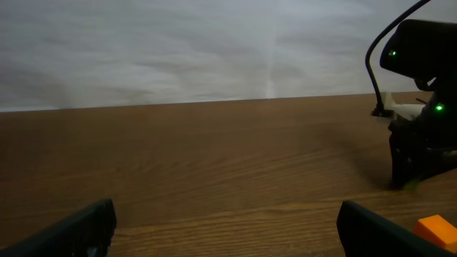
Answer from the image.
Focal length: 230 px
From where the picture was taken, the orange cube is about 0.208 m away.
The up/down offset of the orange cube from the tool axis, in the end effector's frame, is 0.098 m down.
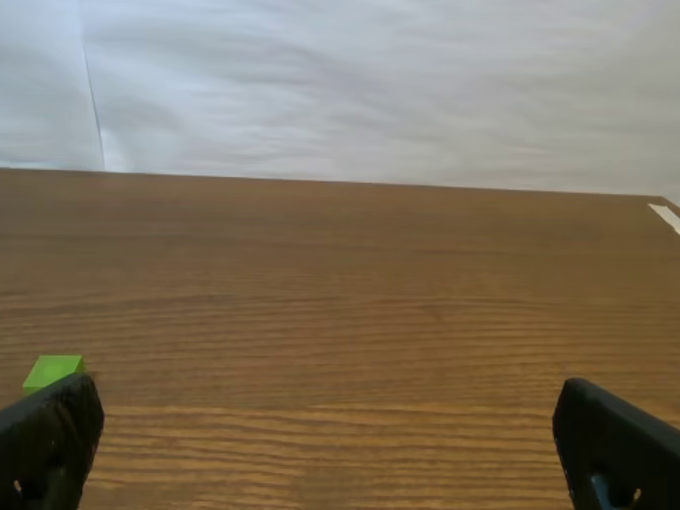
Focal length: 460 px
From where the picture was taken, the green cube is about 0.288 m away.
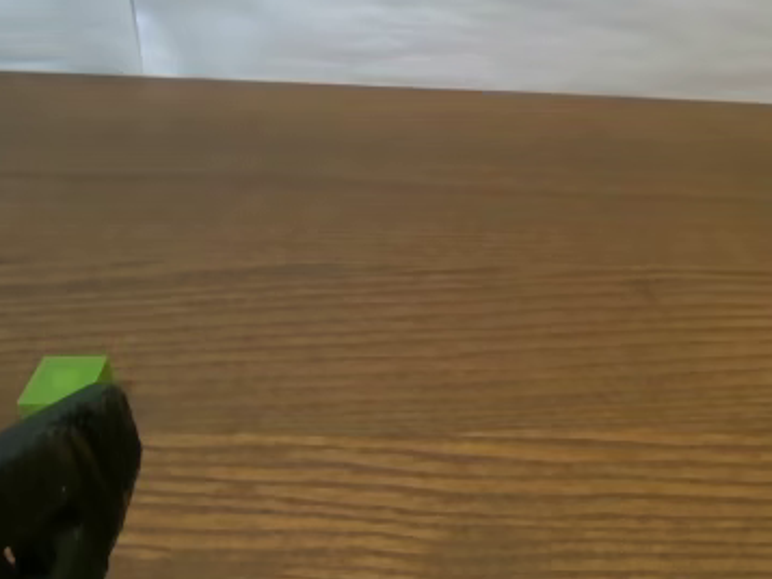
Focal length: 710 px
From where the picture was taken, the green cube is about 0.288 m away.
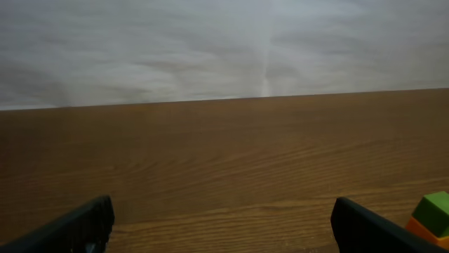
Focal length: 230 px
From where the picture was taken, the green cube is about 0.208 m away.
